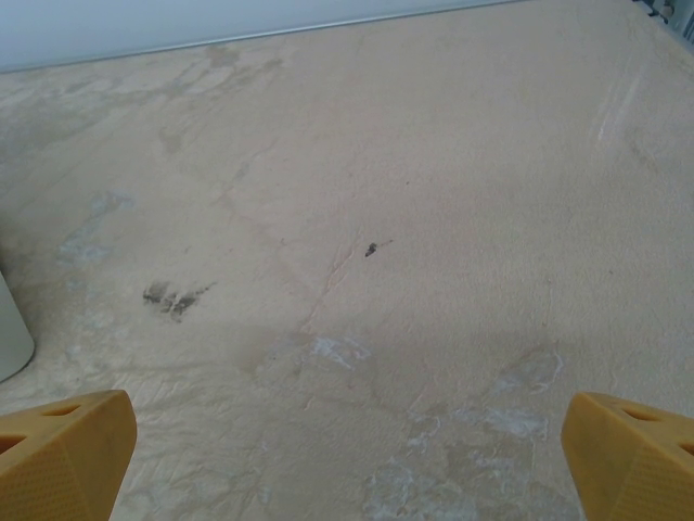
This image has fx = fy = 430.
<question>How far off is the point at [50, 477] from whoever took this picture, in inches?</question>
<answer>2.8</answer>
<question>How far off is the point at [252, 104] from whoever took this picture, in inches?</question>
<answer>11.9</answer>
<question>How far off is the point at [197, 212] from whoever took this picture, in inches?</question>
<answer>9.5</answer>
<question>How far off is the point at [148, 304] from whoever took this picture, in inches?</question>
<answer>8.0</answer>
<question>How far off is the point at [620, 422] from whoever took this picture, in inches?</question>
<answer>3.0</answer>
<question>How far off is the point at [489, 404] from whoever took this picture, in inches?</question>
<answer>6.2</answer>
